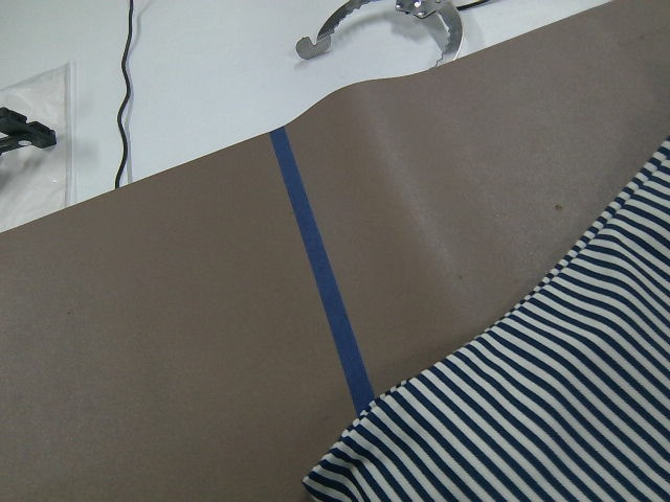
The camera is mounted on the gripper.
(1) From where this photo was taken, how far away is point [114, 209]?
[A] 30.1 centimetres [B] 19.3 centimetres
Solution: [A]
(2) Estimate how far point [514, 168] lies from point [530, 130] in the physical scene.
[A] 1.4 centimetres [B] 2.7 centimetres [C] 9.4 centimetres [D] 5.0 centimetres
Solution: [B]
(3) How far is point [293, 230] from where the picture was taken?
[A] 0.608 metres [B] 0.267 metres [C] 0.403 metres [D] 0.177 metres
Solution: [B]
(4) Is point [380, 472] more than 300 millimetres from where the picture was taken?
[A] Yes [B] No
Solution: [B]
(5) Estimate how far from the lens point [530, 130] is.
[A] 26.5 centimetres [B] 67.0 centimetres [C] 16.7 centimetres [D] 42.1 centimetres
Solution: [A]
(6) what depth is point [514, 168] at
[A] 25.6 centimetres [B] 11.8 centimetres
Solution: [A]
